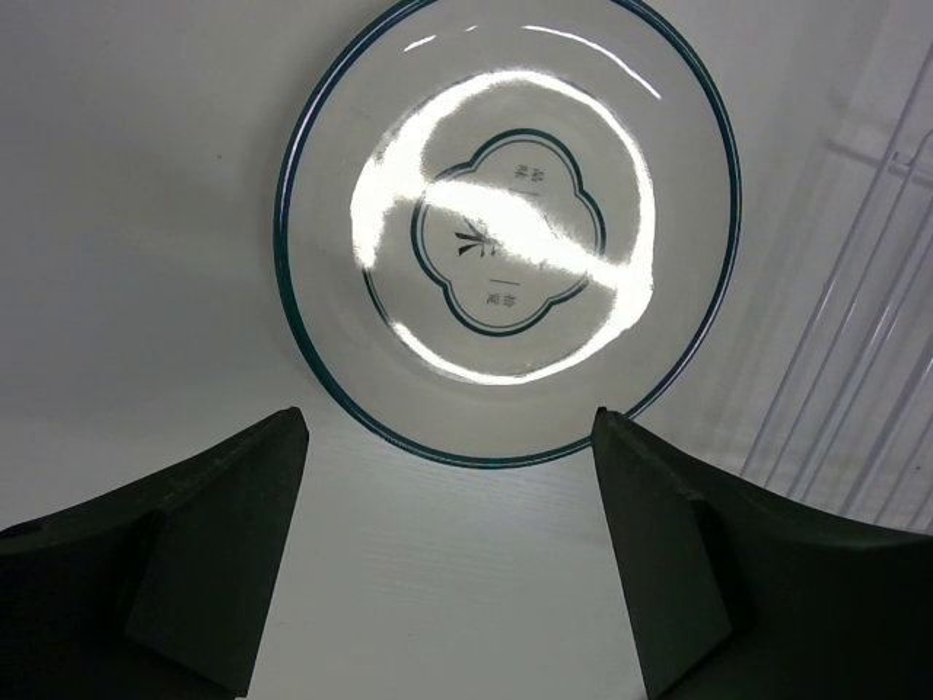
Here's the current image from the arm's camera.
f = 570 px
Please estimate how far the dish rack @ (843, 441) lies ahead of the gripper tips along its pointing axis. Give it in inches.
~3.1 inches.
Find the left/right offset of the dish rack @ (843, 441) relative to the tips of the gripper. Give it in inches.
Right by 8.3 inches.
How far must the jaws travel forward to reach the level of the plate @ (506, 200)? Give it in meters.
~0.099 meters.
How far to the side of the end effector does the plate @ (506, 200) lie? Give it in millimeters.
Right by 21 millimeters.
